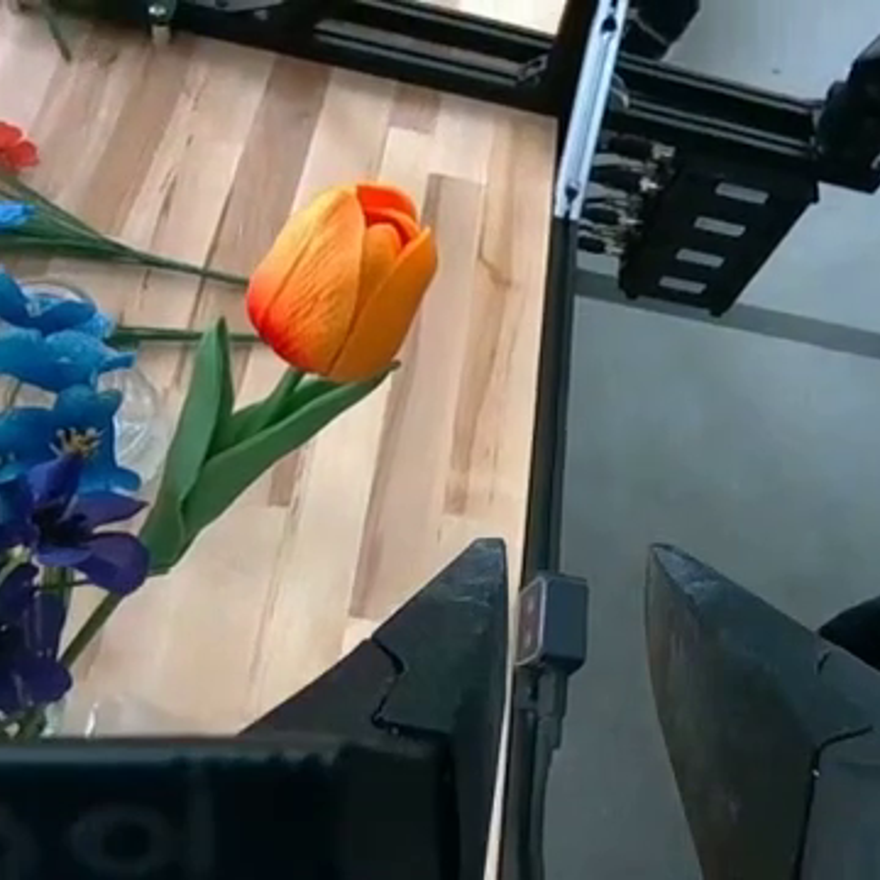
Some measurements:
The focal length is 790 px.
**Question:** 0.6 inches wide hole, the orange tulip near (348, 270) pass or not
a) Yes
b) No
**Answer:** b) No

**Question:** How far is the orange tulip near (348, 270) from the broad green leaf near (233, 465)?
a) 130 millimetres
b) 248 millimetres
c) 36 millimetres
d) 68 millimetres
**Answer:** d) 68 millimetres

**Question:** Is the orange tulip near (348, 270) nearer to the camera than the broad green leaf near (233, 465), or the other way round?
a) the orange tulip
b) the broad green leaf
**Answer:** a) the orange tulip

